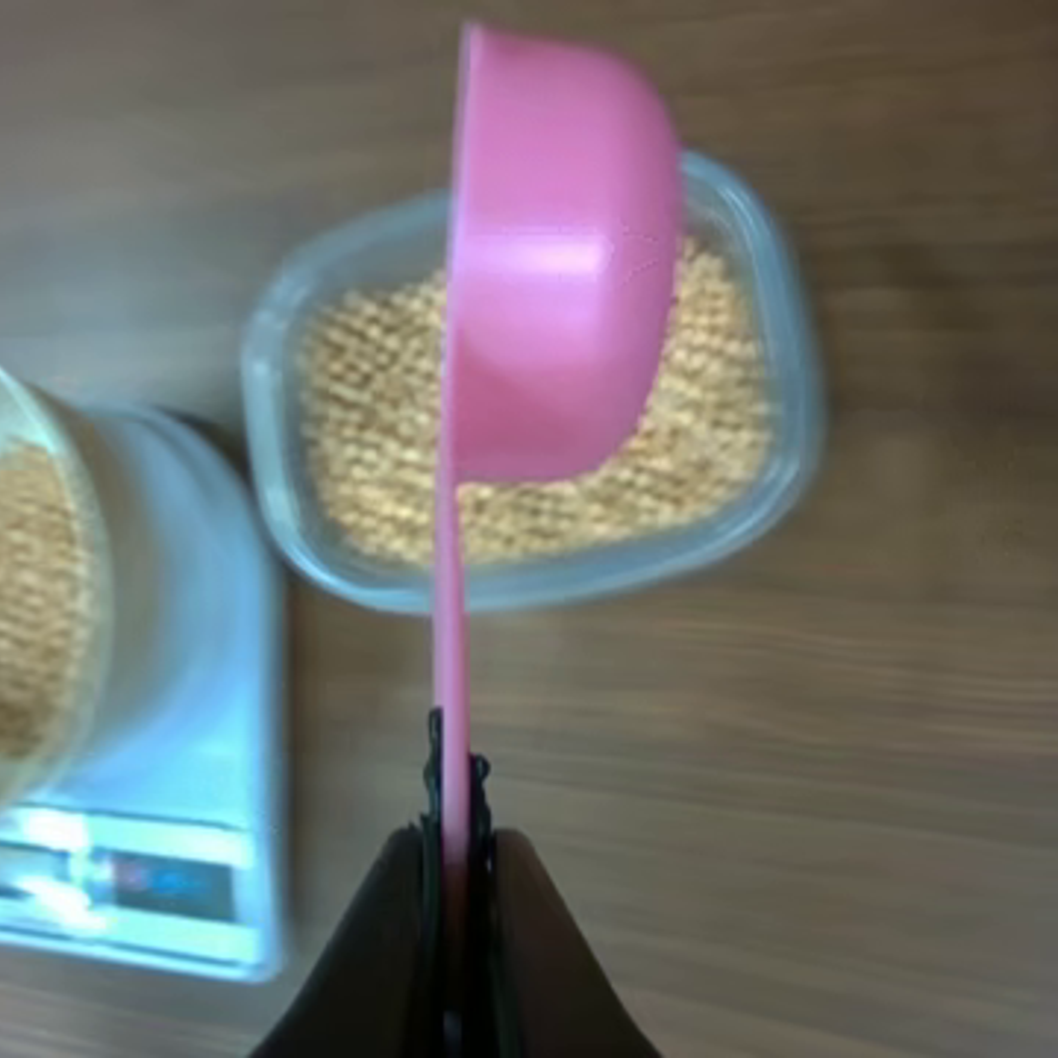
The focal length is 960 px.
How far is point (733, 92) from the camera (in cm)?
32.4
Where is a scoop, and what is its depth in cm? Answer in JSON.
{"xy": [565, 180], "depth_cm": 12.8}
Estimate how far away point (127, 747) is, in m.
0.345
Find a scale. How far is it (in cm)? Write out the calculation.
Pixel: (127, 871)
Opposite edges: (99, 956), (185, 428)
Size in pixels = √((185 - 99)² + (956 - 428)²) = 535 px
Actual size ≈ 20.9 cm
Depth = focal length × actual size / size in pixels = 960 × 20.9 / 535 = 37.5 cm
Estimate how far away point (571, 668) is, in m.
0.334
